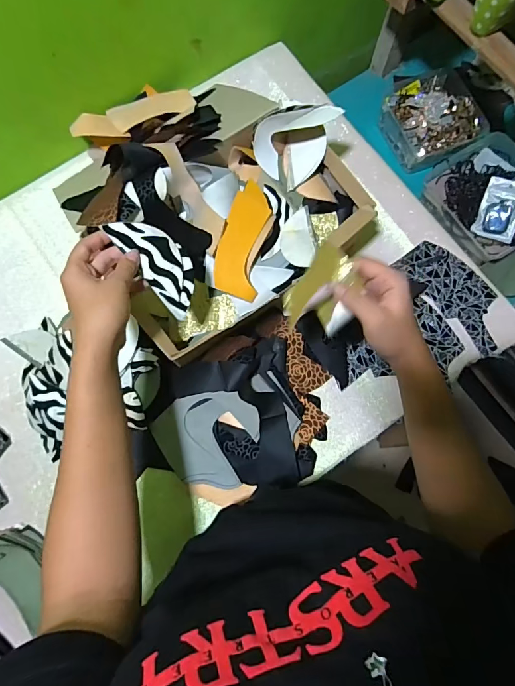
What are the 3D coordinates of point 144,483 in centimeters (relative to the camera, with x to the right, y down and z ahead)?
(-14.7, 18.3, 53.6)

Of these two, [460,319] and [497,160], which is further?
[497,160]

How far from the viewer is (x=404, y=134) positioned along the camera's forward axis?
718 mm

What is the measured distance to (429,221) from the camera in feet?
1.93

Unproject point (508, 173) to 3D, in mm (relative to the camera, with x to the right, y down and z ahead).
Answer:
(454, -307, 705)

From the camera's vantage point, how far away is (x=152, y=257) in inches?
16.73

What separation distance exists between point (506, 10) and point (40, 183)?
68.3 centimetres

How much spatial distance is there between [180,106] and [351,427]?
528 mm

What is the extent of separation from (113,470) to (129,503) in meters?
0.03

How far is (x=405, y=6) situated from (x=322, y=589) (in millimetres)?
772

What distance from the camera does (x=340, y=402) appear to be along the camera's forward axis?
0.56 m

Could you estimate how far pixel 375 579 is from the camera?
0.692 feet

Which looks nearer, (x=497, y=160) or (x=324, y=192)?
(x=324, y=192)

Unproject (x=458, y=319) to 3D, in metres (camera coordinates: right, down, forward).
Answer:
(0.290, -0.035, 0.571)

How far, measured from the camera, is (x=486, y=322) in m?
0.57

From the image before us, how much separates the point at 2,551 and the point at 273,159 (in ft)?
1.89

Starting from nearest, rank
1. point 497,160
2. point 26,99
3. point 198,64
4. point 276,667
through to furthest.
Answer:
point 276,667 → point 26,99 → point 198,64 → point 497,160

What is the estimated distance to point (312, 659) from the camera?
0.617 ft

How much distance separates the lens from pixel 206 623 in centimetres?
21.0

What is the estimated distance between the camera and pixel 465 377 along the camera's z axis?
1.27 m

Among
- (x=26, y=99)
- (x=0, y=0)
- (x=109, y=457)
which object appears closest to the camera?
(x=109, y=457)

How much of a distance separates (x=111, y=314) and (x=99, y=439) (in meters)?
0.11

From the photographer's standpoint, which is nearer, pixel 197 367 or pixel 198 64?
pixel 197 367
